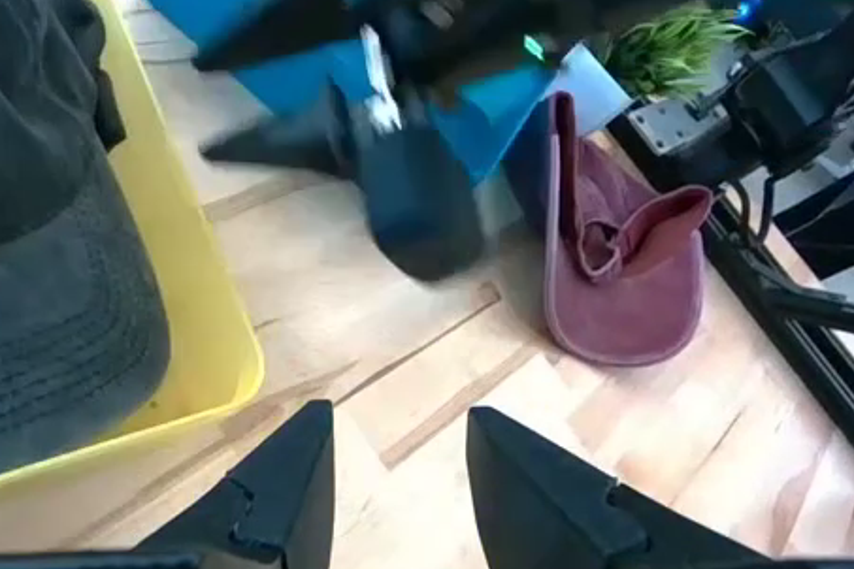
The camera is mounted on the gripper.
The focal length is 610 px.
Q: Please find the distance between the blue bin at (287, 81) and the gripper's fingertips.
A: 12.0in.
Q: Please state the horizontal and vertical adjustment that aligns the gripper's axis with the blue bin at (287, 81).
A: Left: 2.0in, up: 2.7in.
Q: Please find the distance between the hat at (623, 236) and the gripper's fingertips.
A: 16.3in.
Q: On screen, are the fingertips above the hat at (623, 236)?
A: No.
